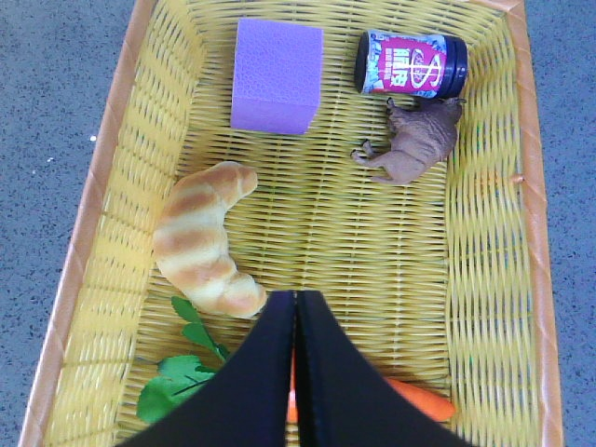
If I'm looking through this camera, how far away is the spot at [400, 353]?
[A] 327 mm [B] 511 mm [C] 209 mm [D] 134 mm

A

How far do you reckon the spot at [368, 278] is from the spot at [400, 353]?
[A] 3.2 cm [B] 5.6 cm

B

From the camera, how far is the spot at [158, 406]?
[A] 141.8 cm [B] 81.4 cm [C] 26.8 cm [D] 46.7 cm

C

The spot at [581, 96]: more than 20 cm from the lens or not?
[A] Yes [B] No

A

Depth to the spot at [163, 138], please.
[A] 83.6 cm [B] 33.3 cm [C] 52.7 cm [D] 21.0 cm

B

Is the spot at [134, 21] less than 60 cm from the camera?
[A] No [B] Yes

B

